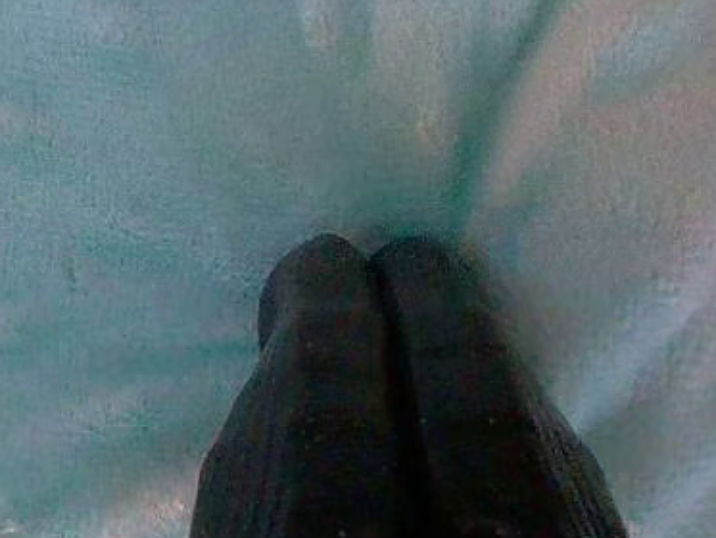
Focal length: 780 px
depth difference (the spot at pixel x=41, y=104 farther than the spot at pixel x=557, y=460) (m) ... 0.026
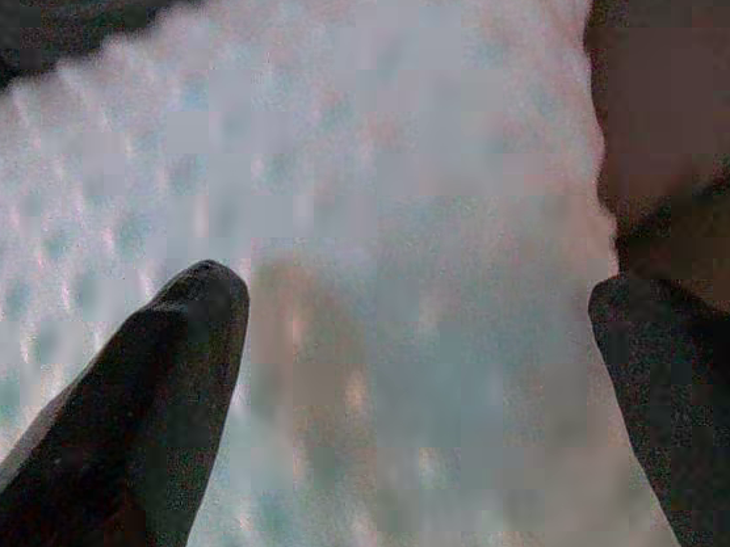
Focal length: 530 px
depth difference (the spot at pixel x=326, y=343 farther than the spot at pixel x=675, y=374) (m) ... 0.040
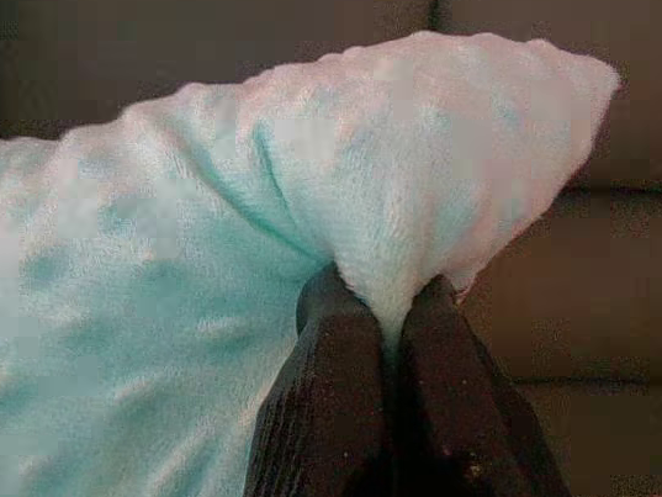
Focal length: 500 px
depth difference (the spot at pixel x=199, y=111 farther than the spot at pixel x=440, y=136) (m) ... 0.029
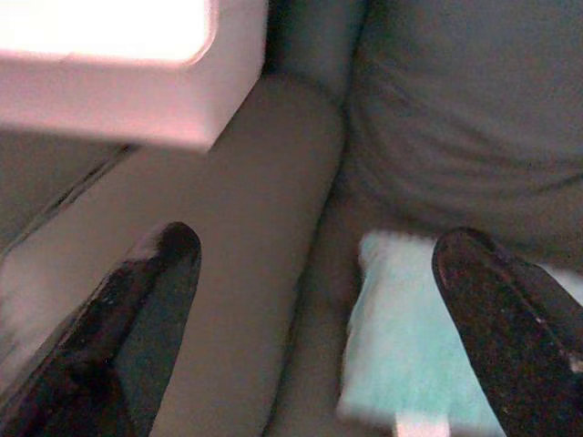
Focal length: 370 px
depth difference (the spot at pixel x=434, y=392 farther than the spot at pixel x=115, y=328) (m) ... 0.278
